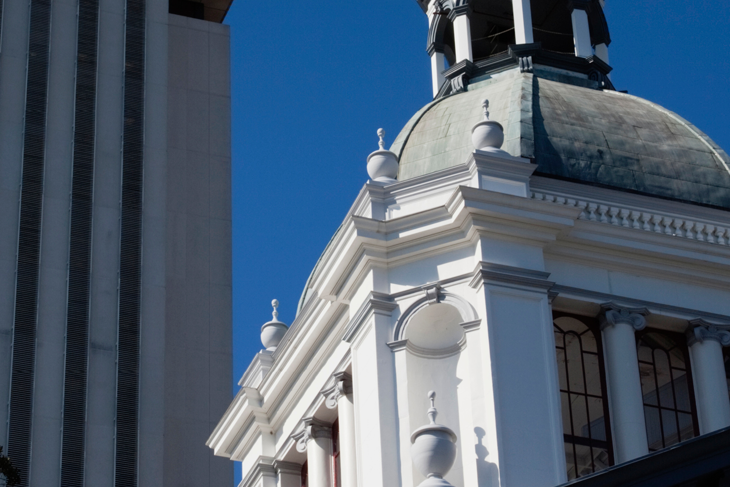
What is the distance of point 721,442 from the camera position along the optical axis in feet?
71.3

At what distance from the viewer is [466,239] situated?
1221 inches

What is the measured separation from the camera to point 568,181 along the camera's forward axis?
32830 millimetres

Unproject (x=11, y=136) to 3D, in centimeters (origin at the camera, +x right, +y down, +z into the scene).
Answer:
(-1047, -317, 5810)

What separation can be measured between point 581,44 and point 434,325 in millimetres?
9736

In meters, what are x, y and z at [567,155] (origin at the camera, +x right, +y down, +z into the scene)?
(3.43, -1.50, 33.85)

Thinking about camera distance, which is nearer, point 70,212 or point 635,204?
point 635,204

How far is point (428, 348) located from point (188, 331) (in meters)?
28.4

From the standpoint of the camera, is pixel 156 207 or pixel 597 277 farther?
pixel 156 207

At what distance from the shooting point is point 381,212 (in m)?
31.8

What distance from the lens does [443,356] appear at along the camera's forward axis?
30469mm

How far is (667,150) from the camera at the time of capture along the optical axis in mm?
34687

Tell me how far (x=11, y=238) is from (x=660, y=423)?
2931cm

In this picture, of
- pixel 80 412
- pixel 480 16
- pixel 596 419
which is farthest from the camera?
pixel 80 412

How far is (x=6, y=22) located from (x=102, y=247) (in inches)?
321

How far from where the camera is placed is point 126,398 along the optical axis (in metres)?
54.9

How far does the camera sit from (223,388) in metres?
57.3

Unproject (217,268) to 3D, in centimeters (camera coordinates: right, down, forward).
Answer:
(-449, 75, 6017)

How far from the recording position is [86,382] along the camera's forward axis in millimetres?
54629

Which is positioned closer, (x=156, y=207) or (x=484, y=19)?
(x=484, y=19)

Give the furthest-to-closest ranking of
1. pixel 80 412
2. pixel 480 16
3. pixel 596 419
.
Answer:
1. pixel 80 412
2. pixel 480 16
3. pixel 596 419

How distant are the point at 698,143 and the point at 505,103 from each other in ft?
11.5

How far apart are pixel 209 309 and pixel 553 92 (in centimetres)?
2531
